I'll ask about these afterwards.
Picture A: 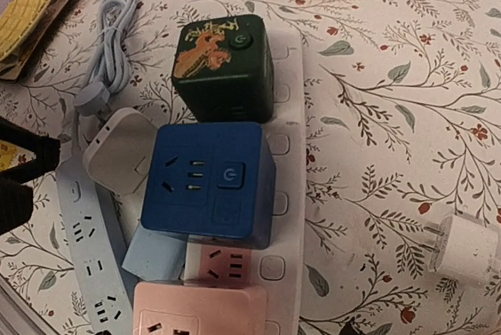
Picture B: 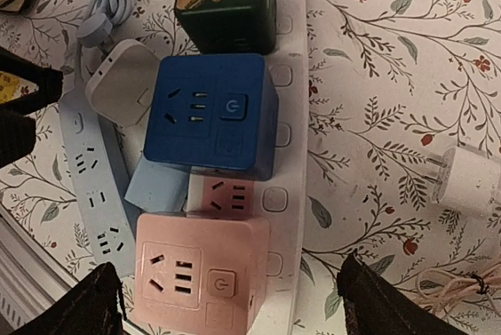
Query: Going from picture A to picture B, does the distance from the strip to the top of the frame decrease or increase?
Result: decrease
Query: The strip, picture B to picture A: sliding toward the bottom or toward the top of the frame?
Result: toward the bottom
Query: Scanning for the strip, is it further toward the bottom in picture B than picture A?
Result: no
